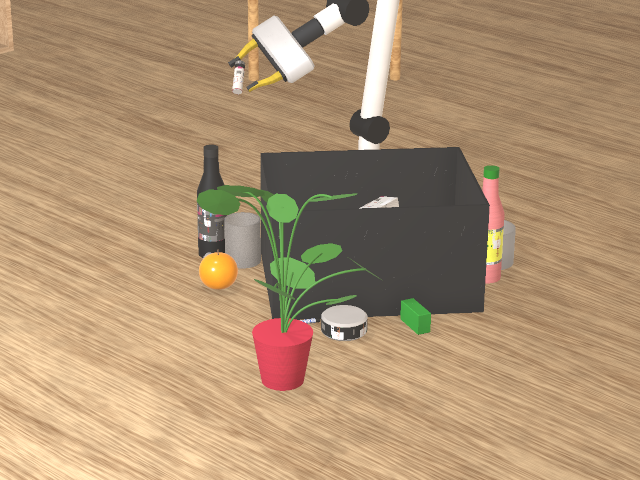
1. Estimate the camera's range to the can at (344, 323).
9.4ft
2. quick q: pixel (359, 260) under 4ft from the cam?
Nope
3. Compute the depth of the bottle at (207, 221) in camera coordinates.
10.3ft
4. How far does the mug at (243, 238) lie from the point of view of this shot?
10.2ft
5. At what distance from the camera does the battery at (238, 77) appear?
10.7ft
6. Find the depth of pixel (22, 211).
11.2ft
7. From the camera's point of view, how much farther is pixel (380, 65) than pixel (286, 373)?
2.6ft
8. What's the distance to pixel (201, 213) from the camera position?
10.3ft
